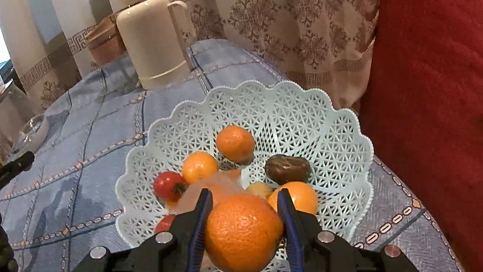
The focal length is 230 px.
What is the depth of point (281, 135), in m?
0.241
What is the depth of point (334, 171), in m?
0.181
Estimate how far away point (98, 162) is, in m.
0.294
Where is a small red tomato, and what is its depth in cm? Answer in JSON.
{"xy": [169, 186], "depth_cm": 19.0}
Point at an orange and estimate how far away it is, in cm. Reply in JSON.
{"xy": [244, 232], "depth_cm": 8.5}
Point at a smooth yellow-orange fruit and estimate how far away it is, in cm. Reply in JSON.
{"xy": [236, 142], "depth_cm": 21.7}
